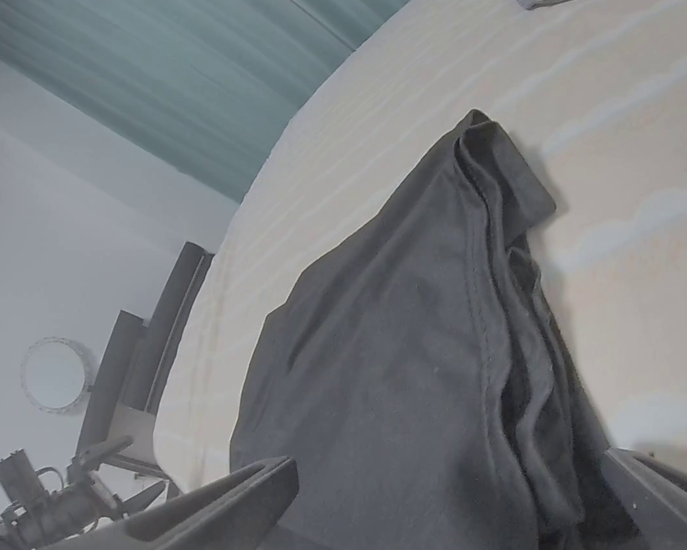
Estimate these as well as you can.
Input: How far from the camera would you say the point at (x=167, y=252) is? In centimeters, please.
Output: 254.4
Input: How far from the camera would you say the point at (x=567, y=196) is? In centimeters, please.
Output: 13.7
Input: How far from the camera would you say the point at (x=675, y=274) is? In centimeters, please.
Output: 8.0
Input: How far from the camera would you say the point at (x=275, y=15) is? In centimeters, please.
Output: 144.9
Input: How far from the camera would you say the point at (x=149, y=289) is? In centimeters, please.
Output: 240.1
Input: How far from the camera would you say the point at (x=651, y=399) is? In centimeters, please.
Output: 7.3
